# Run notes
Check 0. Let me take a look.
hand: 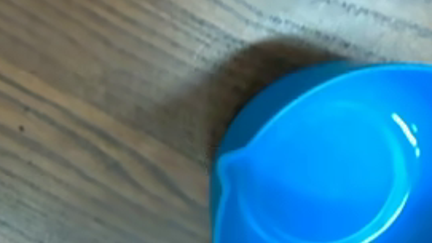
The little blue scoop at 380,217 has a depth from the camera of 18.1cm.
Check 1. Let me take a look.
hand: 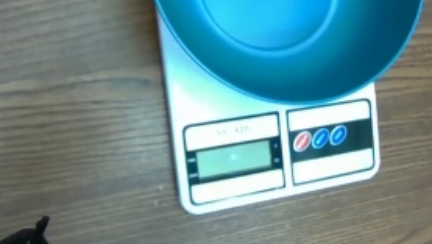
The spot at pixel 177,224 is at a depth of 36.8cm.
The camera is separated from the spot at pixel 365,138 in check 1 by 37.4cm.
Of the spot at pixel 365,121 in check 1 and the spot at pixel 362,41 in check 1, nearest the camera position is the spot at pixel 362,41 in check 1.
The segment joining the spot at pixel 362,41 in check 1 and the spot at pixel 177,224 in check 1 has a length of 17.9cm.
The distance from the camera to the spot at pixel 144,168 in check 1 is 36.3cm.
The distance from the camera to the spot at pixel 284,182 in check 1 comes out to 36.6cm.
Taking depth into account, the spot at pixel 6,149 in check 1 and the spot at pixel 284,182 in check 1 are 18.2cm apart.
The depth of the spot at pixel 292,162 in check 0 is 17.4cm.
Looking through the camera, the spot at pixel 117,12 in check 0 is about 15.9cm away.
